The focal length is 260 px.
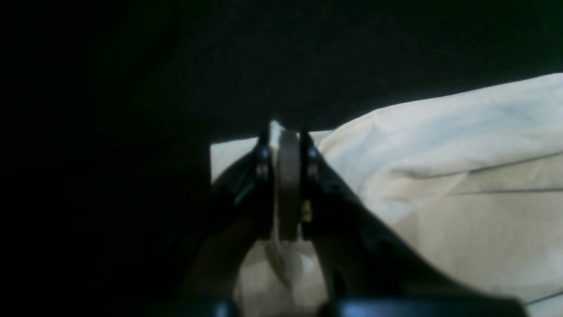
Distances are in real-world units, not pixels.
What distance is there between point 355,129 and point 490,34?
0.101 metres

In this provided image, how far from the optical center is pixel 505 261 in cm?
14.9

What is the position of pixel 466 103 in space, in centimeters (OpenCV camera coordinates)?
(11.1, -3.3, 15.2)

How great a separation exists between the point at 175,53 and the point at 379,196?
15.0 cm

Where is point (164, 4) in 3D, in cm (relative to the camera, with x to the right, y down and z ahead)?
(-7.4, -9.8, 16.4)

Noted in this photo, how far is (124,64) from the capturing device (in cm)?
16.2

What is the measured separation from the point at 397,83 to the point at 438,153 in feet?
0.157

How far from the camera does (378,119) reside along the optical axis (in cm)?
15.3

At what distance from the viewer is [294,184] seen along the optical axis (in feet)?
0.314

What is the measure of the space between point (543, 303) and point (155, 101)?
26.3 centimetres

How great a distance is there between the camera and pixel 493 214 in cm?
15.0

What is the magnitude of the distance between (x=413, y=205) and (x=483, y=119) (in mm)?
65

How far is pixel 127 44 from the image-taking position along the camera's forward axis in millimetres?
163

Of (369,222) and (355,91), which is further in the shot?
(355,91)

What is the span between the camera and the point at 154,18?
6.42 inches

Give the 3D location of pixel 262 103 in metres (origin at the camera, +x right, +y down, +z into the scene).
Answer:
(-0.012, -0.033, 0.157)

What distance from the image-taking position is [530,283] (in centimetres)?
14.8

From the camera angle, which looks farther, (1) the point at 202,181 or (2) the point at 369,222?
(1) the point at 202,181

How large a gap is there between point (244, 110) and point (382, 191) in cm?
9.4

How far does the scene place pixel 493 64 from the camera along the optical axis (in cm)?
15.3
